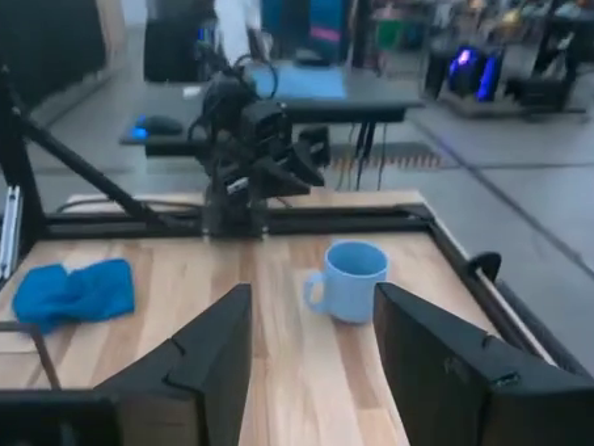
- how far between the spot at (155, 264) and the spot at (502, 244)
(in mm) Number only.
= 2419
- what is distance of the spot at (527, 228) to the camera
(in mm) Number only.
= 2786
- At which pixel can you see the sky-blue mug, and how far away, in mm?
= (349, 282), 559 millimeters
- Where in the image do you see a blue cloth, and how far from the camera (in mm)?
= (78, 291), 583 millimeters
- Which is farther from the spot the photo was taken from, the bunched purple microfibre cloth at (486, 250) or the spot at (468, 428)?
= No bunched purple microfibre cloth visible
